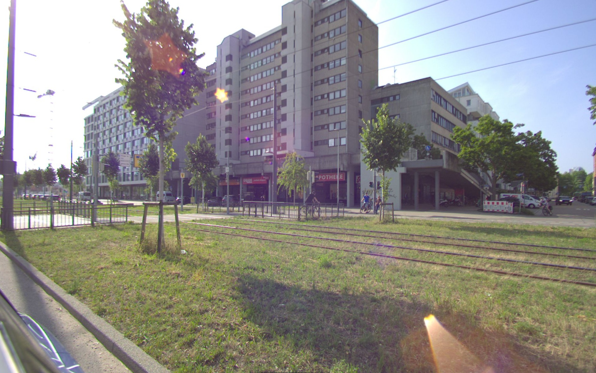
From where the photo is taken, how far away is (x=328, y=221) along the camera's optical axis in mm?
17472

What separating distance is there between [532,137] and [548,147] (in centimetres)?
311

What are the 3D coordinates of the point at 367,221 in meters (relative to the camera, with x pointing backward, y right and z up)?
(-17.17, 4.09, -1.96)

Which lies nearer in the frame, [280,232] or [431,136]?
[280,232]

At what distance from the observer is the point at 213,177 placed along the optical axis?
50.2 meters

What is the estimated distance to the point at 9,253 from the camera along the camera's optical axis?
7.02 meters

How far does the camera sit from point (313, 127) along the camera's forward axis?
5828 centimetres

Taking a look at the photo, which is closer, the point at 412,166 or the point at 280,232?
the point at 280,232

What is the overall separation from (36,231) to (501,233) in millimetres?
17846

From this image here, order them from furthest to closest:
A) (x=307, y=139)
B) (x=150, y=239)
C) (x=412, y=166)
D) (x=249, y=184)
(x=307, y=139), (x=249, y=184), (x=412, y=166), (x=150, y=239)

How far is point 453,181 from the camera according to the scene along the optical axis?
43293mm

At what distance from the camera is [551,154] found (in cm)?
5755

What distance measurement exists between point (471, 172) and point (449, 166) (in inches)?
232

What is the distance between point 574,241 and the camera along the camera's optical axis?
10.1m

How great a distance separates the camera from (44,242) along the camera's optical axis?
8.74 meters

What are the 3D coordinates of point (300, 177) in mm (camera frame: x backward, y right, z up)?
(-36155, 789, 925)

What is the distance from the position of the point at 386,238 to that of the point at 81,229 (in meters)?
12.3

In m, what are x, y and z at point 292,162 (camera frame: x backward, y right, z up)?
(-44.13, -0.13, 3.18)

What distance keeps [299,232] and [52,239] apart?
8229mm

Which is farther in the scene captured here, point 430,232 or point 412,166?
point 412,166

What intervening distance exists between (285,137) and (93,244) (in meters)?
52.4

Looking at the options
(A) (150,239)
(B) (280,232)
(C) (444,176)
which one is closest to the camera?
(A) (150,239)

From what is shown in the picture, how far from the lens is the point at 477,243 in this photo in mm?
9762
